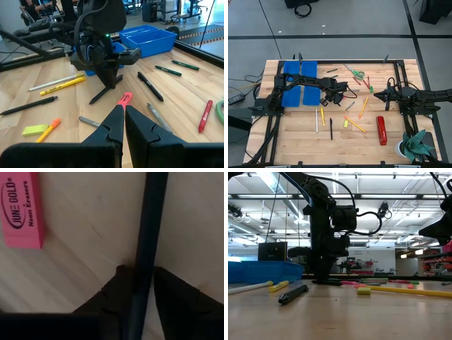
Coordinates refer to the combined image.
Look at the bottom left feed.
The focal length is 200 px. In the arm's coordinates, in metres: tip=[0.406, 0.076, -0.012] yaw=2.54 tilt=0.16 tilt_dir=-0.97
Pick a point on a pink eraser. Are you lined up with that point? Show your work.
Pink eraser: at (17, 195)
Where the gripper would land: (146, 276)
Error right in the picture ~ -0.061 m
Error up in the picture ~ 0.044 m
Picture right, in the arm's axes = (cos(yaw), sin(yaw)) = (cos(2.54), sin(2.54)) = (-0.824, 0.566)
Picture up, in the arm's axes = (-sin(yaw), cos(yaw)) = (-0.566, -0.824)
Move = error right * picture right + error up * picture up = -0.061 * (-0.824, 0.566) + 0.044 * (-0.566, -0.824) = (0.025, -0.071) m
Target = tip + move = (0.406, 0.076) + (0.025, -0.071) = (0.431, 0.005) m
Distance to move = sqrt(0.025**2 + (-0.071)**2) = 0.075 m
Lined up (within 0.02 m)? 0.075 >= 0.02, so no
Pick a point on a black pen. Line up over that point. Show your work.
Black pen: at (147, 223)
Where the gripper would land: (146, 276)
Error right in the picture ~ 0.000 m
Error up in the picture ~ 0.032 m
Picture right, in the arm's axes = (cos(yaw), sin(yaw)) = (cos(2.54), sin(2.54)) = (-0.824, 0.566)
Picture up, in the arm's axes = (-sin(yaw), cos(yaw)) = (-0.566, -0.824)
Move = error right * picture right + error up * picture up = 0.000 * (-0.824, 0.566) + 0.032 * (-0.566, -0.824) = (-0.018, -0.026) m
Target = tip + move = (0.406, 0.076) + (-0.018, -0.026) = (0.388, 0.050) m
Distance to move = sqrt((-0.018)**2 + (-0.026)**2) = 0.032 m
Lined up before moving (within 0.02 m)? 0.032 >= 0.02, so no
